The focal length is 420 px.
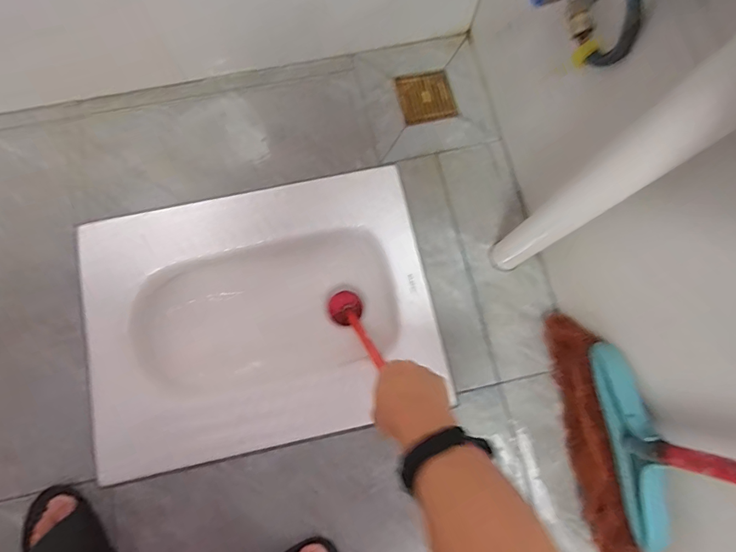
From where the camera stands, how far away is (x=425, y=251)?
718 mm

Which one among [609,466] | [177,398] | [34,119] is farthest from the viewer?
[34,119]

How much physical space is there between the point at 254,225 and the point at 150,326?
23.7 centimetres

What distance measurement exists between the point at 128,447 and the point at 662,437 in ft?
2.345

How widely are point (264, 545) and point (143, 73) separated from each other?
85.3 cm

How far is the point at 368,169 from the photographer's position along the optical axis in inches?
29.30

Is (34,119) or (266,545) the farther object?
(34,119)

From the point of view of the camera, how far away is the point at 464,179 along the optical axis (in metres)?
0.746

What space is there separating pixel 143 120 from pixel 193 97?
96mm

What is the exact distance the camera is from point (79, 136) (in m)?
0.741

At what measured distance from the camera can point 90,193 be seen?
0.736 m

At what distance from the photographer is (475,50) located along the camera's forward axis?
779 millimetres

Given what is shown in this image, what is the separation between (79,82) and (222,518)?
0.799 meters

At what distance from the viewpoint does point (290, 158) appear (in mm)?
741

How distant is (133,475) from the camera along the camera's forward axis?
2.038ft

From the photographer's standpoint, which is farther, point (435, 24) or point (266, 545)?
point (435, 24)

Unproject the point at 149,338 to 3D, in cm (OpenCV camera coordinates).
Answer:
(-35.5, 10.1, 68.8)

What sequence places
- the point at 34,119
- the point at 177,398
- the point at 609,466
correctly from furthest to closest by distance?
the point at 34,119 → the point at 177,398 → the point at 609,466

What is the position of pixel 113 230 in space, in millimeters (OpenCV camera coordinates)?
(-427, -77, 708)

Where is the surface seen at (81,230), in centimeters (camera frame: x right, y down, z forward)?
(-47.7, -7.5, 70.2)

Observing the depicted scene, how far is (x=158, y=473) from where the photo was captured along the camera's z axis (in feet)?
2.048

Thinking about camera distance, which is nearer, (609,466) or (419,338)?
(609,466)

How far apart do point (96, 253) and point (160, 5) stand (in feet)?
1.424
